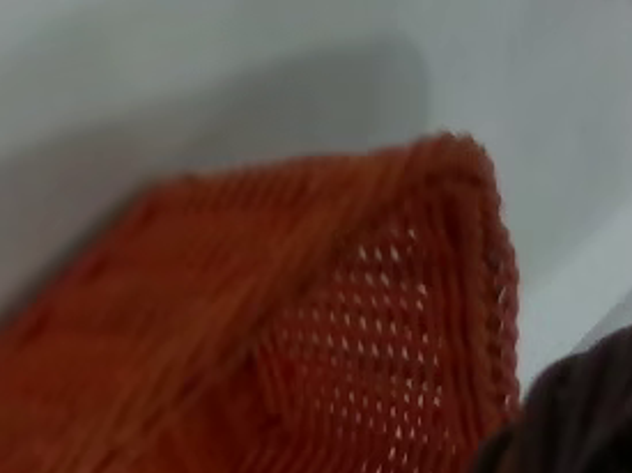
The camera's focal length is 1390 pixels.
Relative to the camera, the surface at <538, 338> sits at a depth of 26 in.
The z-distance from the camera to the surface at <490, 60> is 21 in.
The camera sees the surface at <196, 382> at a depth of 12 in.
